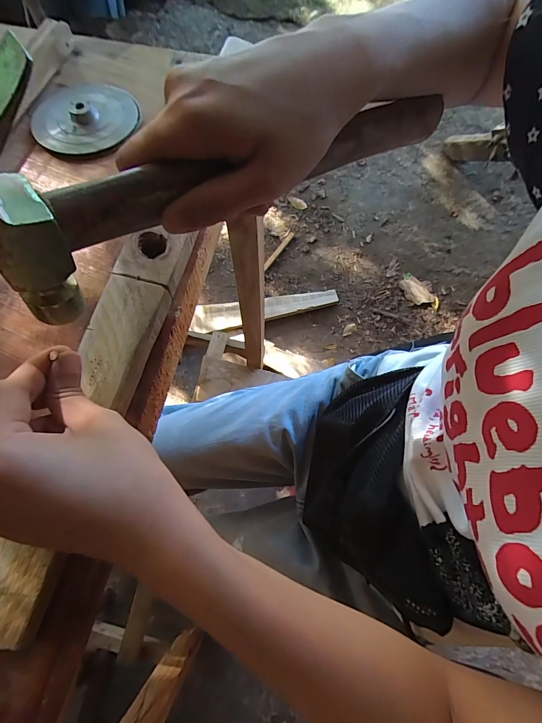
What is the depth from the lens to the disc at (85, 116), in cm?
31.4
